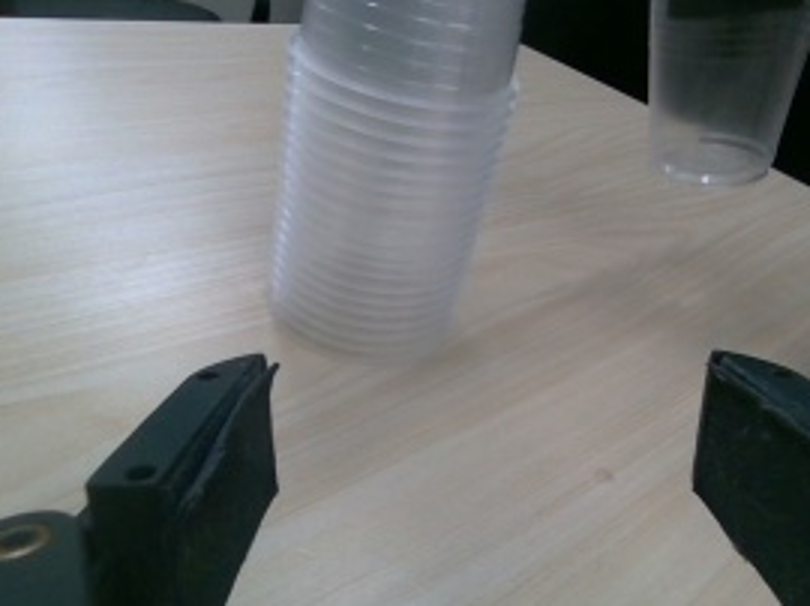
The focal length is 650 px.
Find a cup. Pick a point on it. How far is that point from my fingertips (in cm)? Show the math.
Where the fingertips would meet: at (478, 397), depth ≈ 11.4 cm
Cup: at (730, 40), depth ≈ 21.3 cm
Forward = object depth − fingertip depth = 21.3 − 11.4 = 9.9 cm
Right of the fingertips ≈ 9.2 cm
Down from the fingertips ≈ -11.1 cm
Straight-line distance = √(forward² + right² + down²) = √(9.9² + 9.2² + (-11.1)²) = 17.5 cm
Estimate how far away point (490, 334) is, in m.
0.258
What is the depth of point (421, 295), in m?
0.218
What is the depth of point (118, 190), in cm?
28.1
